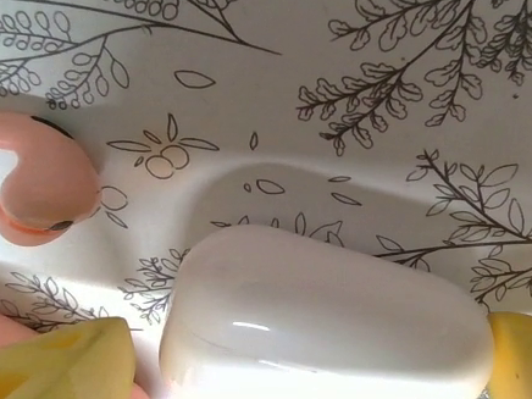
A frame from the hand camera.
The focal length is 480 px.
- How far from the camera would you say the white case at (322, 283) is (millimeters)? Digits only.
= 77
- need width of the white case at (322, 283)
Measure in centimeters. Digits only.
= 2.5
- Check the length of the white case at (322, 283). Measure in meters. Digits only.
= 0.057
